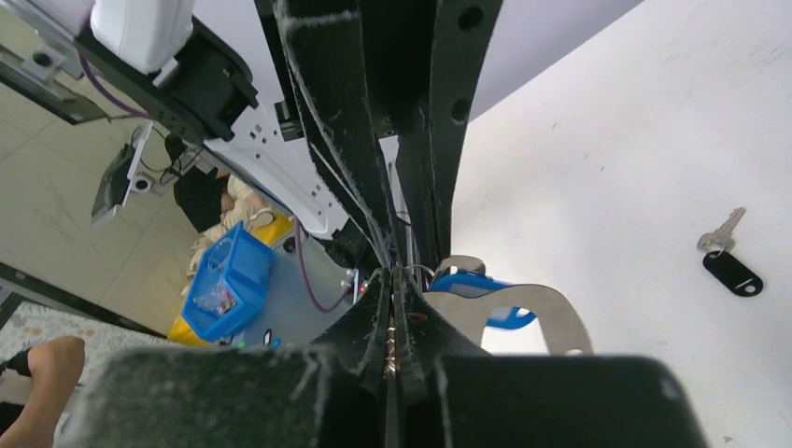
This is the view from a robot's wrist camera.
For a two-finger grasp, how wide is the blue plastic crate located at (234,265)? Reply in plain English. For the blue plastic crate located at (234,265), the width is 246 mm.
Camera distance of the blue plastic crate located at (234,265)? Reply in plain English. Seen from the camera, the blue plastic crate located at (234,265) lies at a depth of 878 mm.
